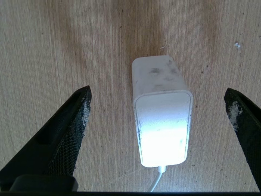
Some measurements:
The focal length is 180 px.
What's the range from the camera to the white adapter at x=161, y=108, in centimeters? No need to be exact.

8 centimetres

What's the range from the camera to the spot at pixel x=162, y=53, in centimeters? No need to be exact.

13 centimetres

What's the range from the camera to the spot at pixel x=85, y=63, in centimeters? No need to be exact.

13 centimetres

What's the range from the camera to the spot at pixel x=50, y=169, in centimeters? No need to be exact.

7 centimetres

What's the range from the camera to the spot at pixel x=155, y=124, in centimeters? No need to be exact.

9 centimetres

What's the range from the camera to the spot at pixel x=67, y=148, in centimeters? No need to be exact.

8 centimetres

